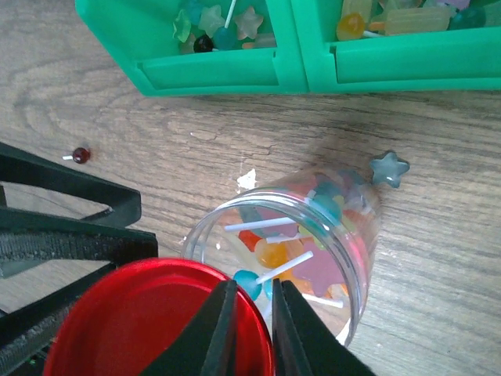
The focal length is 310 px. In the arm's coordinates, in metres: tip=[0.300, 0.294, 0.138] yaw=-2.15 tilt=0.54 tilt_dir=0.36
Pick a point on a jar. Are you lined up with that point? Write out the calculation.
Jar: pixel (321, 211)
Where the gripper would land: (254, 298)
Error right in the picture ~ 0.014 m
Error up in the picture ~ 0.023 m
Picture right, in the arm's axes = (cos(yaw), sin(yaw)) = (cos(-2.15), sin(-2.15)) = (-0.547, -0.837)
Picture up, in the arm's axes = (-sin(yaw), cos(yaw)) = (0.837, -0.547)
Move = error right * picture right + error up * picture up = 0.014 * (-0.547, -0.837) + 0.023 * (0.837, -0.547) = (0.012, -0.024) m
Goal = tip + move = (0.300, 0.294) + (0.012, -0.024) = (0.312, 0.270) m
Distance to move = sqrt(0.012**2 + (-0.024)**2) = 0.027 m
Lined up (within 0.02 m)? 0.027 >= 0.02, so no
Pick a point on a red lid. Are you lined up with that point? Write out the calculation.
Red lid: pixel (133, 313)
Where the gripper would land: (254, 298)
Error right in the picture ~ -0.035 m
Error up in the picture ~ -0.006 m
Picture right, in the arm's axes = (cos(yaw), sin(yaw)) = (cos(-2.15), sin(-2.15)) = (-0.547, -0.837)
Picture up, in the arm's axes = (-sin(yaw), cos(yaw)) = (0.837, -0.547)
Move = error right * picture right + error up * picture up = -0.035 * (-0.547, -0.837) + (-0.006) * (0.837, -0.547) = (0.014, 0.033) m
Goal = tip + move = (0.300, 0.294) + (0.014, 0.033) = (0.314, 0.327) m
Distance to move = sqrt(0.014**2 + 0.033**2) = 0.036 m
Lined up (within 0.02 m)? 0.036 >= 0.02, so no
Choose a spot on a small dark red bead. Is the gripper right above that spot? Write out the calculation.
Small dark red bead: pixel (81, 154)
Where the gripper would land: (254, 298)
Error right in the picture ~ -0.232 m
Error up in the picture ~ 0.039 m
Picture right, in the arm's axes = (cos(yaw), sin(yaw)) = (cos(-2.15), sin(-2.15)) = (-0.547, -0.837)
Picture up, in the arm's axes = (-sin(yaw), cos(yaw)) = (0.837, -0.547)
Move = error right * picture right + error up * picture up = -0.232 * (-0.547, -0.837) + 0.039 * (0.837, -0.547) = (0.160, 0.173) m
Goal = tip + move = (0.300, 0.294) + (0.160, 0.173) = (0.460, 0.467) m
Distance to move = sqrt(0.160**2 + 0.173**2) = 0.236 m
Lined up (within 0.02 m)? 0.236 >= 0.02, so no
